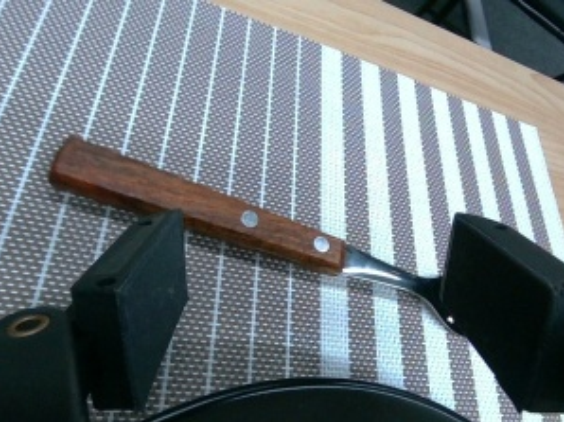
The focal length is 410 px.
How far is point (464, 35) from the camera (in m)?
1.420
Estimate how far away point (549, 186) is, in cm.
23.3
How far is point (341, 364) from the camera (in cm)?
14.1
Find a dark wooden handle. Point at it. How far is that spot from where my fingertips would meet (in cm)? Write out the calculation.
Where the fingertips would meet: at (313, 254), depth: about 11.4 cm
Dark wooden handle: at (106, 176), depth: about 12.5 cm
Ahead = object depth - fingertip depth = 12.5 - 11.4 = 1.1 cm
Right of the fingertips: about -6.2 cm
Down from the fingertips: about -2.3 cm
Straight-line distance = sqrt(ahead^2 + right^2 + down^2) = sqrt(1.1^2 + (-6.2)^2 + (-2.3)^2) = 6.7 cm
